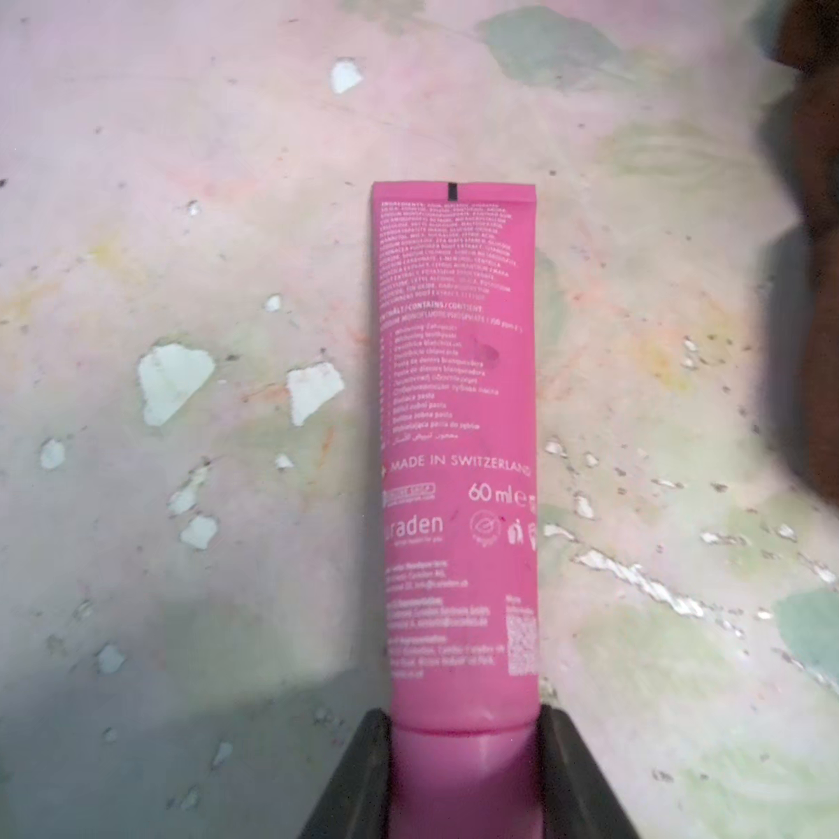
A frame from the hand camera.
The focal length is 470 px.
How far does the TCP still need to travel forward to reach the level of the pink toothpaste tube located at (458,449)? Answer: 23 millimetres
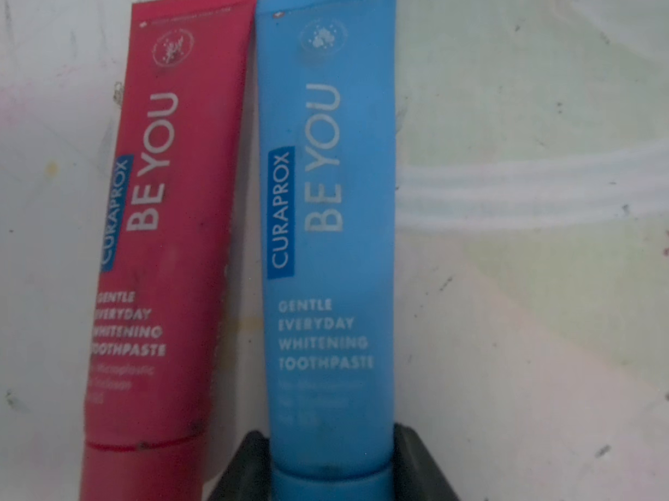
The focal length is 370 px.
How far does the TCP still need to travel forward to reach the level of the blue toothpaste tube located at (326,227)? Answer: 18 millimetres
